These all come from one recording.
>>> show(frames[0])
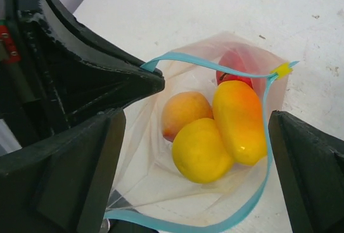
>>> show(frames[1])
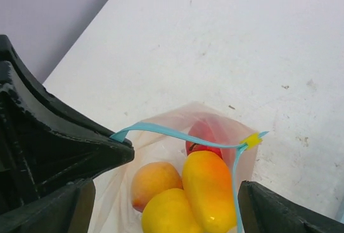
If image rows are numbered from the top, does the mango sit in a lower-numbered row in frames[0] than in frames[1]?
Yes.
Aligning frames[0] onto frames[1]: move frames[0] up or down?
Down.
